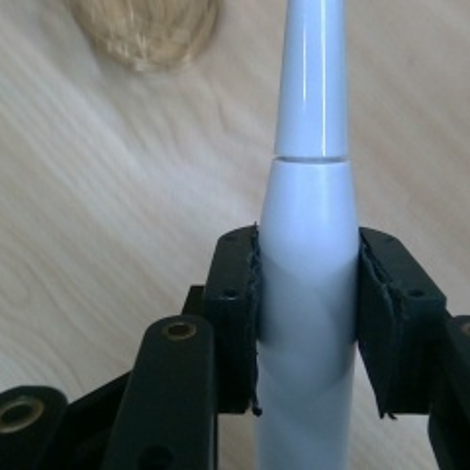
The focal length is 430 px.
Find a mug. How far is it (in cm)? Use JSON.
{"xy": [151, 30], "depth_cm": 17.9}
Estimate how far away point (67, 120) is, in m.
0.20
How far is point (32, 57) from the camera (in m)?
0.20
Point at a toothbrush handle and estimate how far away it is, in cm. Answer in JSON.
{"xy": [306, 257], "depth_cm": 8.7}
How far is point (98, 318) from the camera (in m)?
0.19
